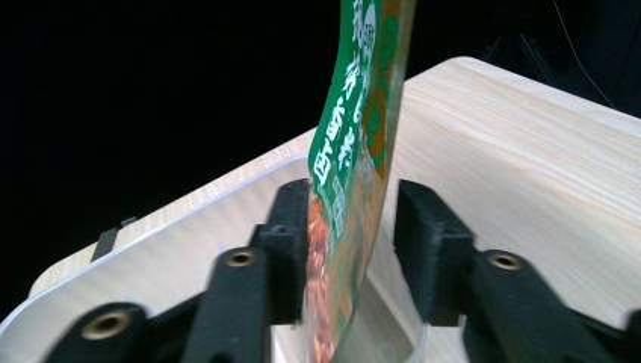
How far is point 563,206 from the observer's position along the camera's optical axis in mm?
252

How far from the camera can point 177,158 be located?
34.72 inches

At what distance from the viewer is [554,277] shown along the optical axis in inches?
8.58

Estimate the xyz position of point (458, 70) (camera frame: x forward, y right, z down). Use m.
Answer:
(0.428, 0.181, -0.145)

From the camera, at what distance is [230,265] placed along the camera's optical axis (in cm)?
6.6

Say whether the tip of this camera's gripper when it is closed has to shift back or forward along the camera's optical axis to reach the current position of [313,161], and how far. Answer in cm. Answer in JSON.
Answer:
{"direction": "forward", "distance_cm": 10.0}

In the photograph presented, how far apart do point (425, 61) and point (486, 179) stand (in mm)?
950

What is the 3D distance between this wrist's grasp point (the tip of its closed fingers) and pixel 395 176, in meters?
0.226

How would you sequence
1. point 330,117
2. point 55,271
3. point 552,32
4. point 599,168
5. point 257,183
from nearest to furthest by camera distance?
point 330,117
point 257,183
point 599,168
point 55,271
point 552,32

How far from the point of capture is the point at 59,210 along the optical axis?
83.6cm

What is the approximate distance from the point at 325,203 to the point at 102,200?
2.932ft

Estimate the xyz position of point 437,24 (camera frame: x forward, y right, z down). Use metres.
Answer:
(1.065, 0.382, -0.510)

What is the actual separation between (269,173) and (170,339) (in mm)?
180

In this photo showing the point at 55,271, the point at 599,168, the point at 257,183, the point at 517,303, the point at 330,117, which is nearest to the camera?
the point at 517,303

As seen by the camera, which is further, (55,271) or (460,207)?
(55,271)

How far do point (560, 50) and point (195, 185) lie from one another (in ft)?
4.203

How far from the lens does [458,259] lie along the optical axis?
72 millimetres

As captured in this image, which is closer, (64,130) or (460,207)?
(460,207)

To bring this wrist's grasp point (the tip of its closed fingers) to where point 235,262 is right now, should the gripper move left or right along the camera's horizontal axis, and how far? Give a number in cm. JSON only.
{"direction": "left", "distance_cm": 2.6}

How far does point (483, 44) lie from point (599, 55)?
34.3 cm

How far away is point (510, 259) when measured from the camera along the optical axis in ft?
0.225

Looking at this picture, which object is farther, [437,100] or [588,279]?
[437,100]

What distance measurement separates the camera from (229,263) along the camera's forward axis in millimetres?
66

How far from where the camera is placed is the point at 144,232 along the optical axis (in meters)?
0.378

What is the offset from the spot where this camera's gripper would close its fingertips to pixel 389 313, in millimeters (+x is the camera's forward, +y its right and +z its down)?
(119, 40, 87)

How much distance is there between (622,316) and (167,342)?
0.249m

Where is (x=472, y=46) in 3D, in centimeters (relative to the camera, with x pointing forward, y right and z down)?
(117.0, 54.5, -48.5)
